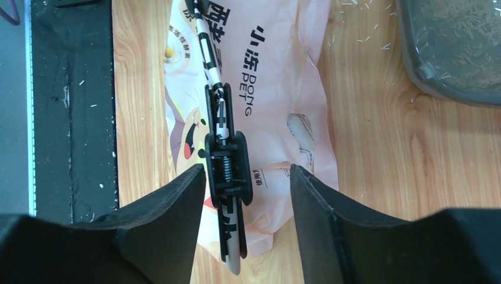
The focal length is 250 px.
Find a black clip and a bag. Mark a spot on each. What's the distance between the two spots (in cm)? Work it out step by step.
Black clip: at (235, 189), depth: about 13.3 cm
Bag: at (266, 32), depth: about 19.2 cm
Offset in the image plane: about 10.9 cm
Depth offset = 19.2 - 13.3 = 5.9 cm
Straight-line distance = sqrt(offset in the image plane^2 + depth offset^2) = sqrt(10.9^2 + 5.9^2) = 12.4 cm
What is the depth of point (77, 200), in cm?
33.0
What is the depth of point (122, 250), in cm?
5.4
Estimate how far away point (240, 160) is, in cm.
13.4
